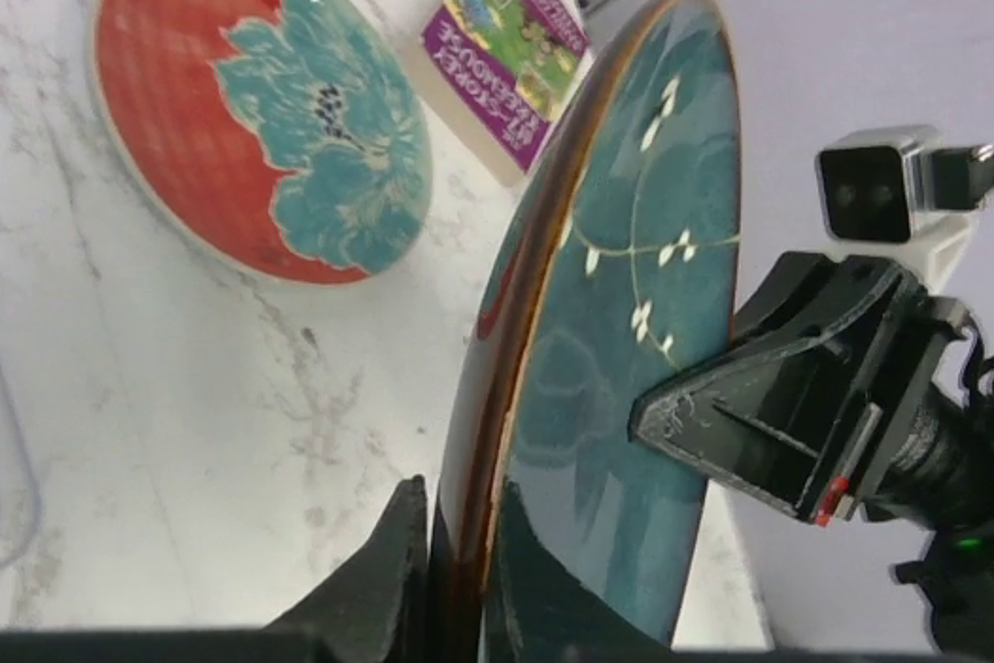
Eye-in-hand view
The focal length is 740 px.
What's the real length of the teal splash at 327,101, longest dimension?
6.8 inches.
